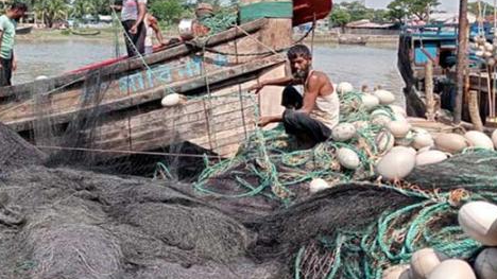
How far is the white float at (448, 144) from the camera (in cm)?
500.4
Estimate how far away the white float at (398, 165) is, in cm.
397.9
